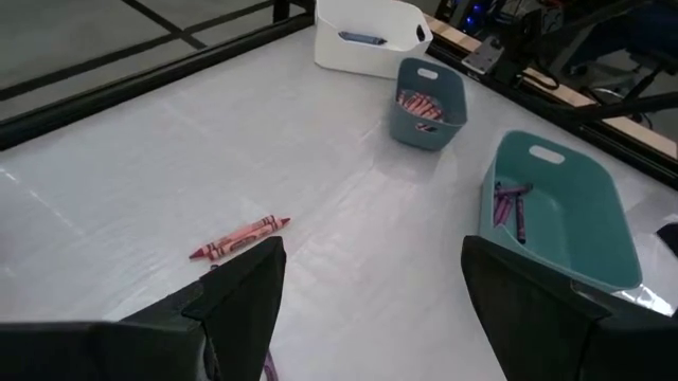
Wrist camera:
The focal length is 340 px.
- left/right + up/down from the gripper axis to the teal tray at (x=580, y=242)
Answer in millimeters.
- Right: 295 millimeters and down: 154 millimeters
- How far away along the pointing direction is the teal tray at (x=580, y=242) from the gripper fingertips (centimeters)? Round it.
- 29 centimeters
